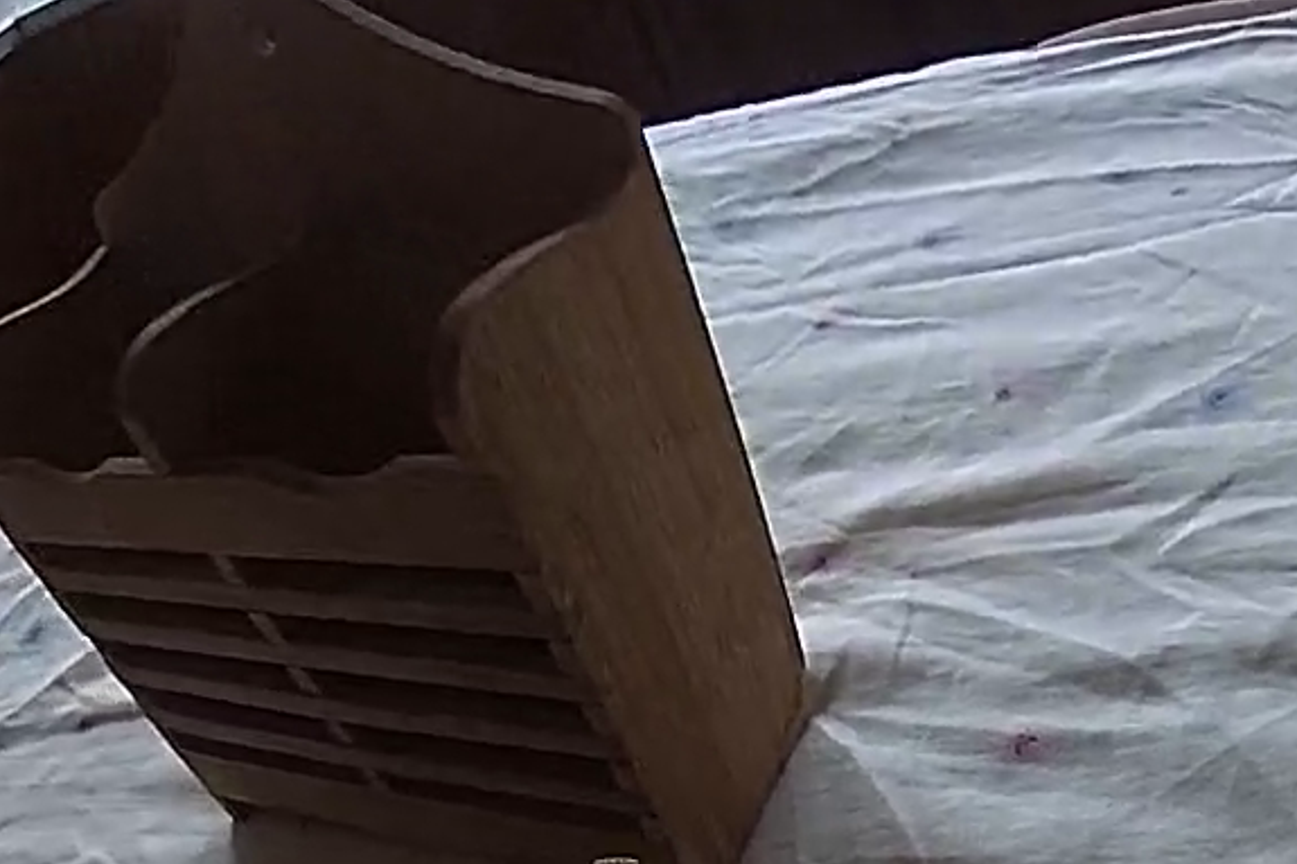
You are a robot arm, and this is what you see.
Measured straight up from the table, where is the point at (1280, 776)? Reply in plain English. Its height is 0.0 centimeters.
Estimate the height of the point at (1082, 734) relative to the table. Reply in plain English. It's 0.0 centimeters up.
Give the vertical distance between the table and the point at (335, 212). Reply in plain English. It's 12.9 centimeters up.
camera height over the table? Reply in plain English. The camera is at 22.1 centimeters.
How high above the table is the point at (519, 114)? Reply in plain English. It's 14.2 centimeters up.
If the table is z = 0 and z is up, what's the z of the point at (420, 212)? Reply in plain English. Its height is 12.7 centimeters.
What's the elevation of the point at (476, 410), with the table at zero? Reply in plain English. It's 12.3 centimeters up.
